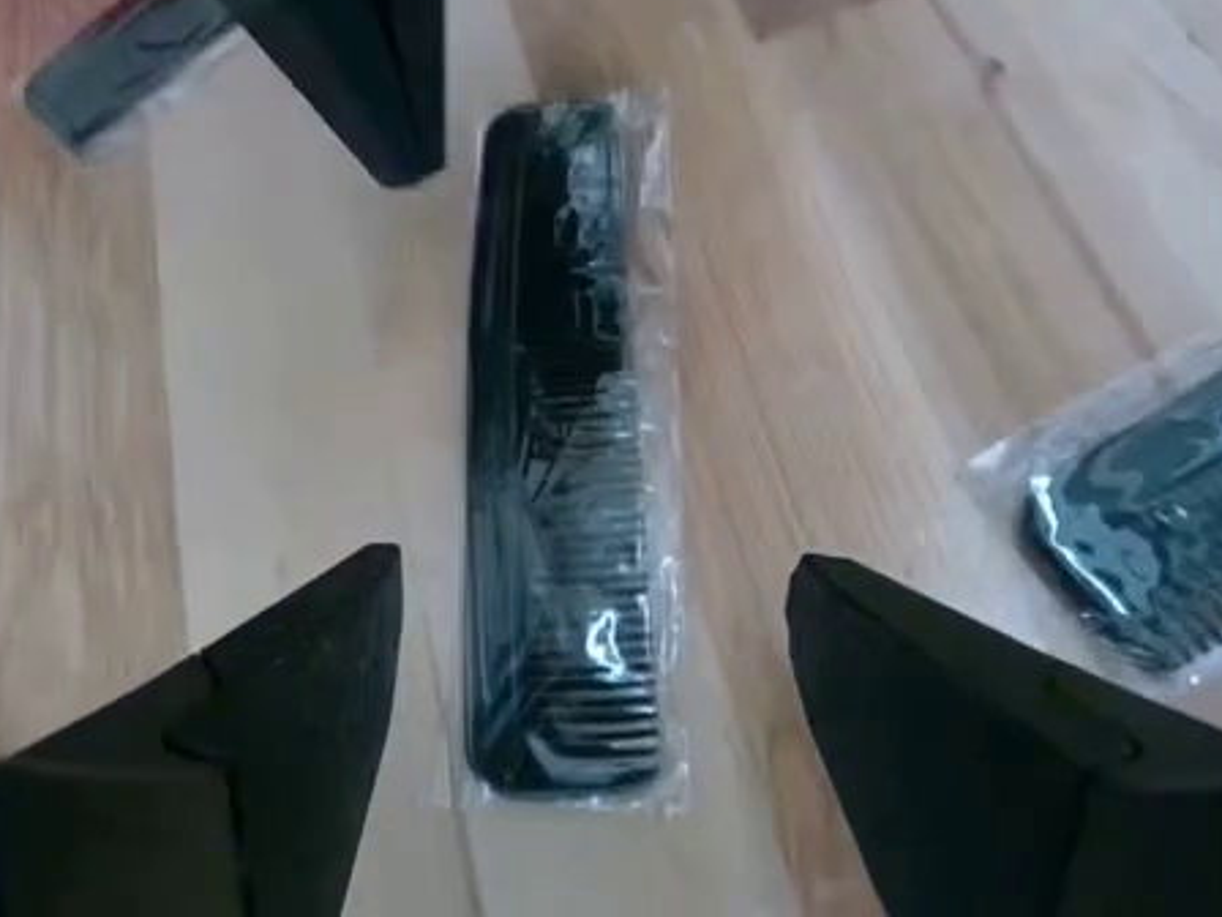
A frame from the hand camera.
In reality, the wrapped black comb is 1.4 inches wide.
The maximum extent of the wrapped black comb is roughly 5.1 inches.
